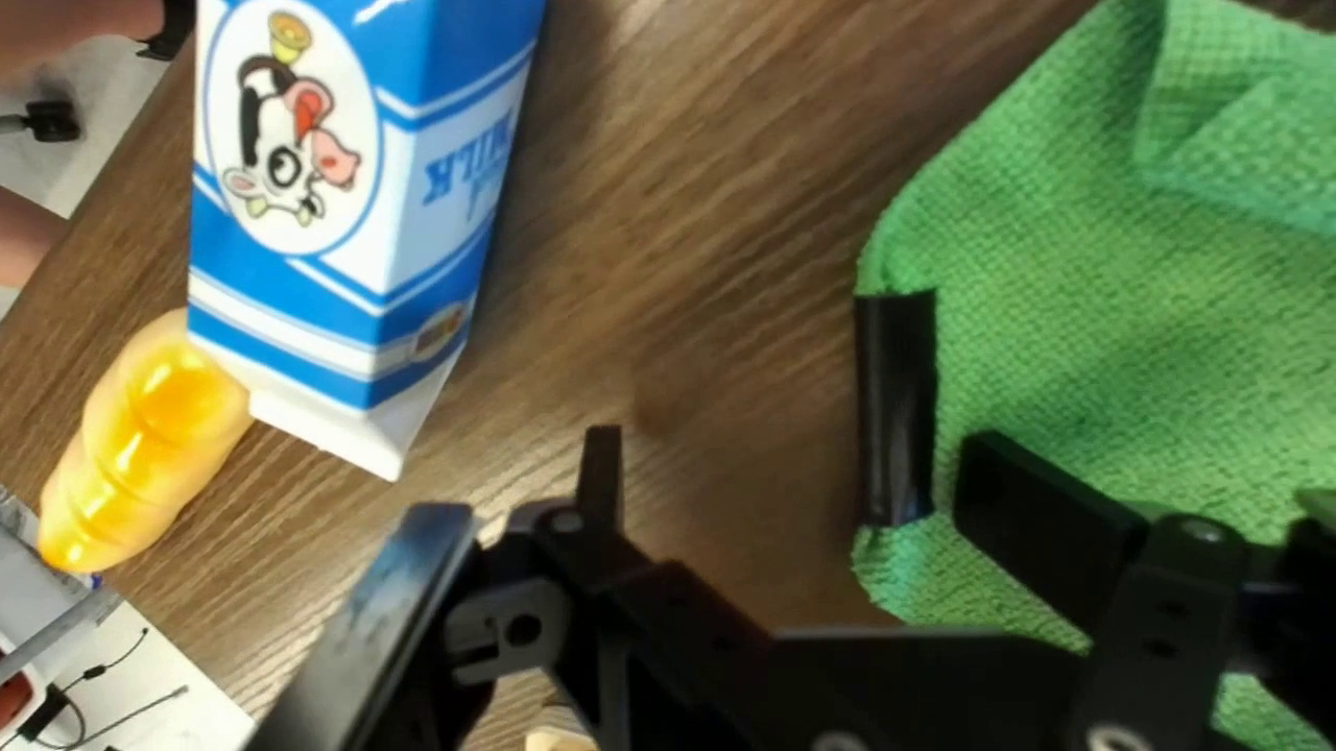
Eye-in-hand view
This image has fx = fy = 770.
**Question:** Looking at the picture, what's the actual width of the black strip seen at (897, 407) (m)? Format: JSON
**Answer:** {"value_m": 0.014}

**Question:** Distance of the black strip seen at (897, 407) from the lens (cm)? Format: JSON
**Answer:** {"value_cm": 14.6}

